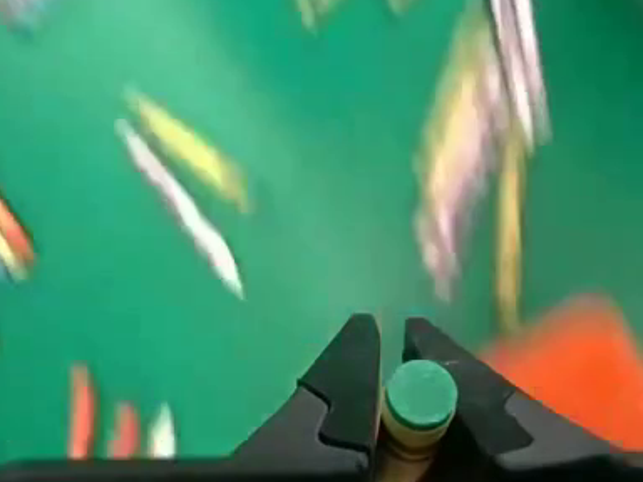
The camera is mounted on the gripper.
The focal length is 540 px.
How far away does the crayon @ (417, 402) sit from the point where this was shot? Reply in plain English.
I'd estimate 6.9 centimetres.
Identify the one closer to the camera: the spot at pixel (250, 139) or the spot at pixel (617, 67). Reply in plain English.
Looks like the spot at pixel (617, 67).
How much is the distance from the spot at pixel (422, 268) to the crayon @ (417, 402)? Reply in plain English.
approx 16.4 centimetres
What distance is the spot at pixel (565, 164) from the camera at? Reply in plain English.
Approximately 21.8 centimetres.
